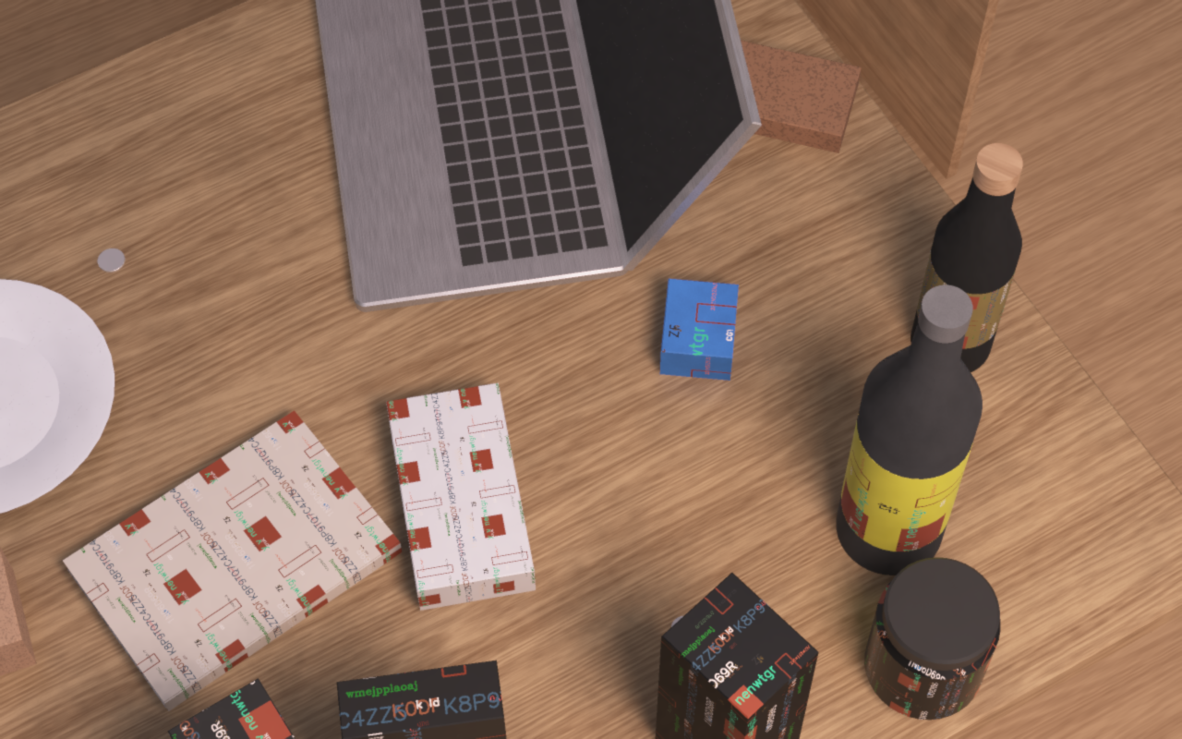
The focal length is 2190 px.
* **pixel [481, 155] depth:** 1.70 m
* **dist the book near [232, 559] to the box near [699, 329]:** 0.37 m
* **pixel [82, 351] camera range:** 1.61 m
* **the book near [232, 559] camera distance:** 1.53 m
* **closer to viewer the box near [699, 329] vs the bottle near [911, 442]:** the bottle
